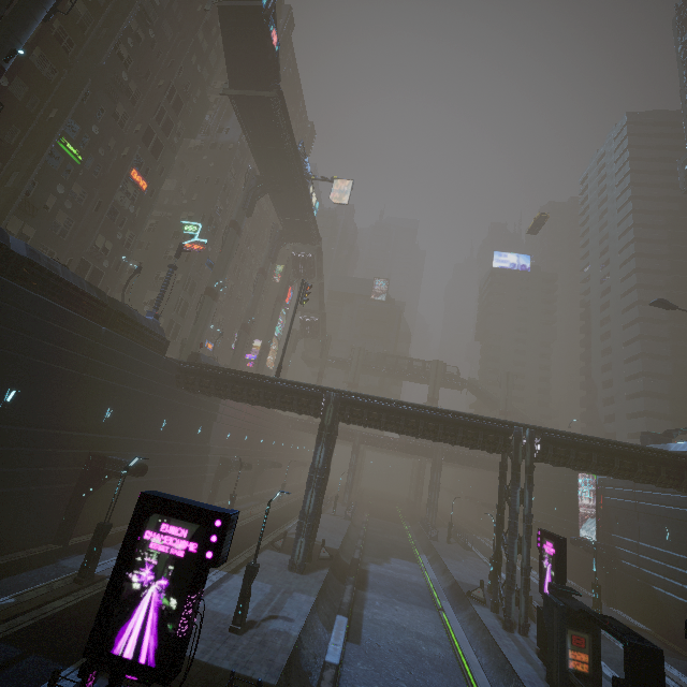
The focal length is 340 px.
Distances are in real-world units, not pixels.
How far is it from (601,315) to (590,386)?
13.7 meters

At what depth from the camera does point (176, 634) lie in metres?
7.02

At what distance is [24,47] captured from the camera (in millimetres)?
22250

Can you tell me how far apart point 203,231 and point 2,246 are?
1219 inches

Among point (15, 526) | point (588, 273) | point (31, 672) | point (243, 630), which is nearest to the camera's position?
point (31, 672)

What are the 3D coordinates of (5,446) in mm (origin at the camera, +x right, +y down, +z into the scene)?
(-15694, 4766, 15969)

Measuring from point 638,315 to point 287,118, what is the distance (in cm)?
5922

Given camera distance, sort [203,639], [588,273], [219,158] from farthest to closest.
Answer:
[588,273] > [219,158] > [203,639]

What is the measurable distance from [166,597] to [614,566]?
130ft

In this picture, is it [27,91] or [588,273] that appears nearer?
[27,91]

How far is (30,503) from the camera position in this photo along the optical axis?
57.1ft

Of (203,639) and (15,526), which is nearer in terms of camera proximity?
(203,639)

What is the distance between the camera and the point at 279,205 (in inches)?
1875

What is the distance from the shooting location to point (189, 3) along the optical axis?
123ft

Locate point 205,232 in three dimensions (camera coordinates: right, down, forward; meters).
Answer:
(-17.62, -14.19, 43.88)

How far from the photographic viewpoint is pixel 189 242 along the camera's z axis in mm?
27828

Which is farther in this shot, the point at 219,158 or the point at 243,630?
the point at 219,158

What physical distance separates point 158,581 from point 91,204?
3304 cm

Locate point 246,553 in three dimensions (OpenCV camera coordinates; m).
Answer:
(-6.81, 14.70, 24.06)

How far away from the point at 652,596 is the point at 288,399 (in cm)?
3208

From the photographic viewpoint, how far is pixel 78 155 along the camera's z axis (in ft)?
87.5

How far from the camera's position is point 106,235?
99.8ft

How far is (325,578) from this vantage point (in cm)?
2297
